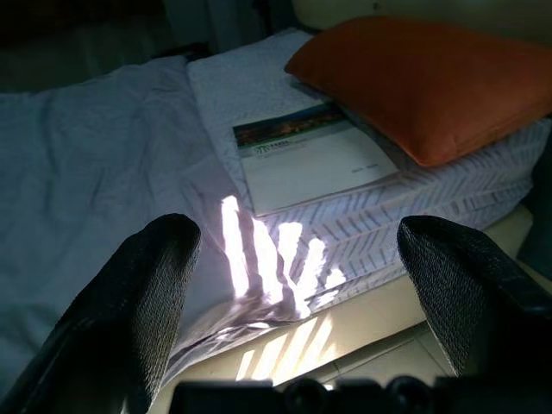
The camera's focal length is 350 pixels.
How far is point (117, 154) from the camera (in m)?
0.63
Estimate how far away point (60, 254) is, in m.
0.42
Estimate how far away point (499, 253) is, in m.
0.07
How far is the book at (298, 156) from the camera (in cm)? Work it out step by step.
Physical size ≈ 20.2 cm
Endpoints: (244, 171), (370, 138)
Size in the image = sqrt((370 - 244)^2 + (171 - 138)^2) = 130 px
Distance from the camera = focal length * physical size / size in the image = 350 * 20.2 / 130 = 54.4 cm
